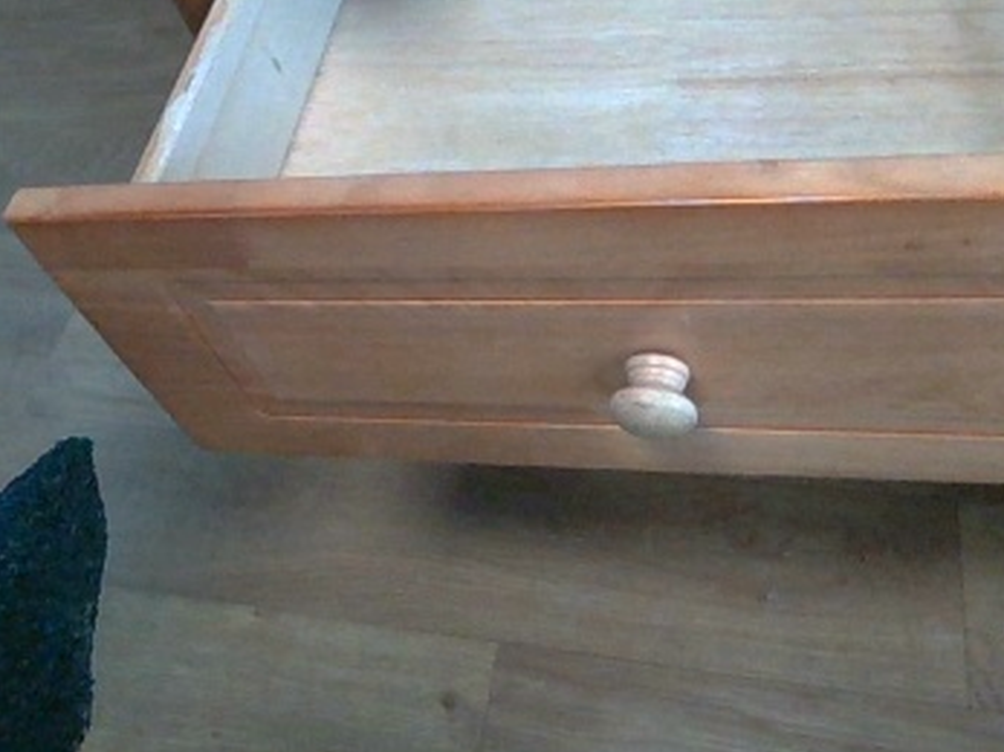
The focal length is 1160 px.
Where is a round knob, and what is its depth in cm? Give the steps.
Position in the image: (649, 409)
Endpoints: (653, 354), (653, 438)
Size in pixels = 438 - 354 = 84 px
Real size ≈ 2.3 cm
Depth = focal length · real size / size in pixels = 1160 · 2.3 / 84 = 31.8 cm
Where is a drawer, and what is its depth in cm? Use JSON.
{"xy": [895, 102], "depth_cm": 41.1}
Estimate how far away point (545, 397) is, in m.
0.352
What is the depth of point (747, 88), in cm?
43.3
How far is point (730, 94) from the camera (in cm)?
43.3
